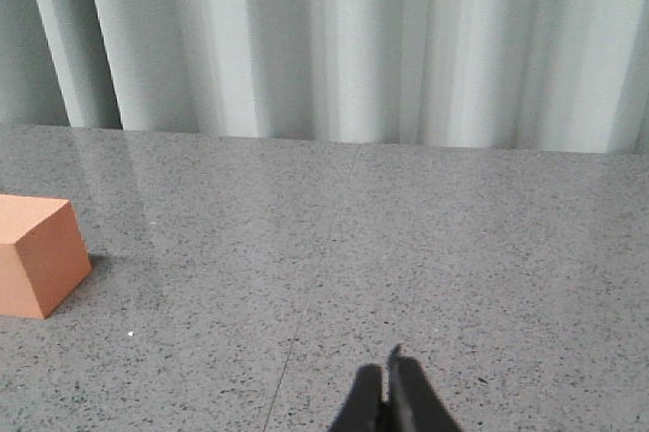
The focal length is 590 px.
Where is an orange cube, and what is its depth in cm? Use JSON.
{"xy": [42, 262], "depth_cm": 40.2}
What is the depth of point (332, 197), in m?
0.561
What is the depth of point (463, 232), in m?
0.510
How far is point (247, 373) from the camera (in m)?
0.366
